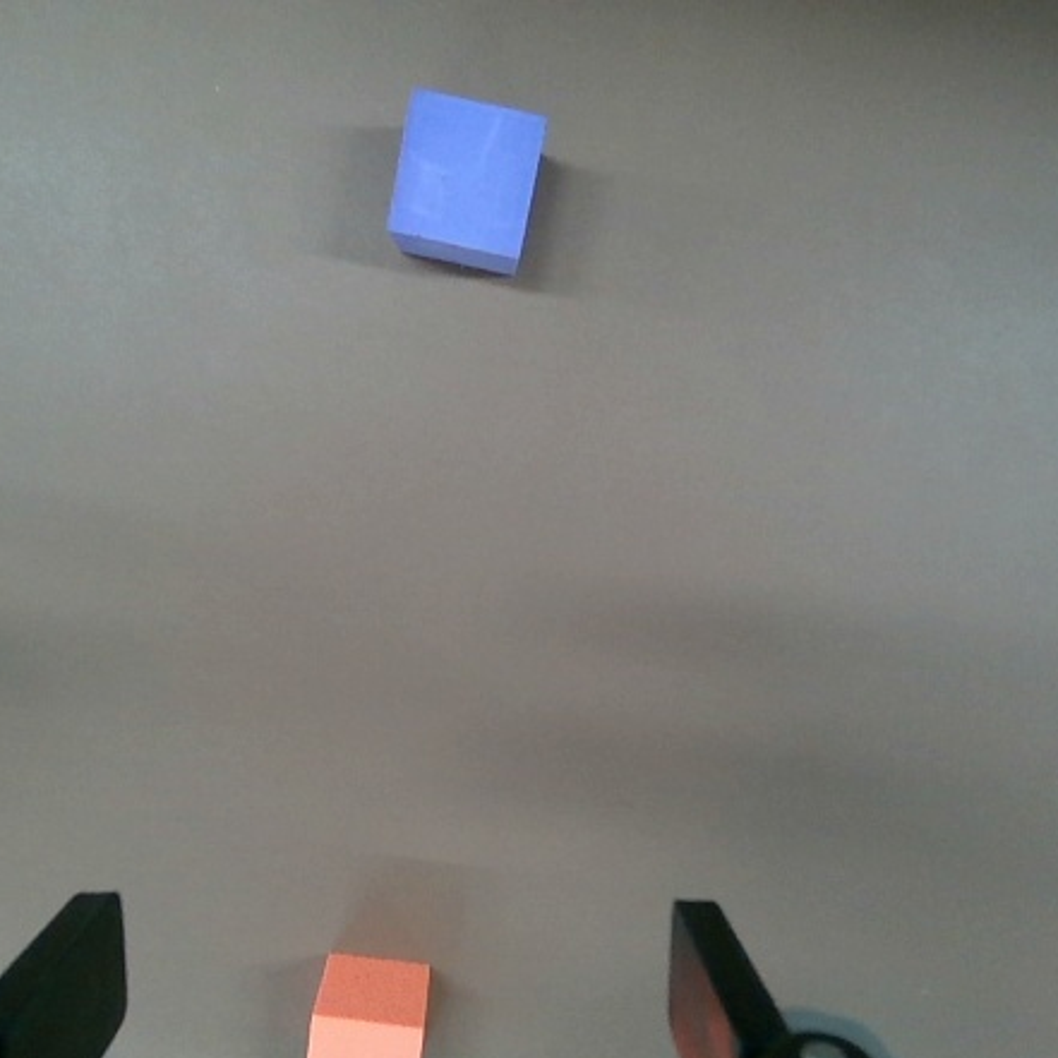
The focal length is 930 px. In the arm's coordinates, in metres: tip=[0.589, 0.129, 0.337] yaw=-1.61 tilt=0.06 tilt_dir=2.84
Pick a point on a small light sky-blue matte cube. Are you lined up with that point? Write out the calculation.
Small light sky-blue matte cube: at (469, 161)
Going straight down, the gripper lands at: (449, 582)
Gap right in the picture ≈ 0.012 m
Gap up in the picture ≈ 0.197 m
Picture right, in the arm's axes = (cos(yaw), sin(yaw)) = (cos(-1.61), sin(-1.61)) = (-0.039, -0.999)
Picture up, in the arm's axes = (-sin(yaw), cos(yaw)) = (0.999, -0.039)
Move = gap right * picture right + gap up * picture up = 0.012 * (-0.039, -0.999) + 0.197 * (0.999, -0.039) = (0.196, -0.020) m
Goal = tip + move = (0.589, 0.129) + (0.196, -0.020) = (0.785, 0.109) m
Length of the move = sqrt(0.196^2 + (-0.020)^2) = 0.197 m
Lined up (within 0.02 m)? 0.197 >= 0.02, so no
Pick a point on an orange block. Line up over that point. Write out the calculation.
Orange block: at (373, 1001)
Going straight down, the gripper lands at: (449, 582)
Gap right in the picture ≈ -0.045 m
Gap up in the picture ≈ -0.228 m
Picture right, in the arm's axes = (cos(yaw), sin(yaw)) = (cos(-1.61), sin(-1.61)) = (-0.039, -0.999)
Picture up, in the arm's axes = (-sin(yaw), cos(yaw)) = (0.999, -0.039)
Move = gap right * picture right + gap up * picture up = -0.045 * (-0.039, -0.999) + (-0.228) * (0.999, -0.039) = (-0.226, 0.054) m
Goal = tip + move = (0.589, 0.129) + (-0.226, 0.054) = (0.363, 0.183) m
Length of the move = sqrt((-0.226)^2 + 0.054^2) = 0.232 m
Lined up to begin with (within 0.02 m)? 0.232 >= 0.02, so no
